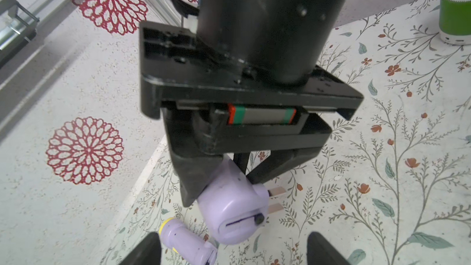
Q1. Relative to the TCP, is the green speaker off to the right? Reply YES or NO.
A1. YES

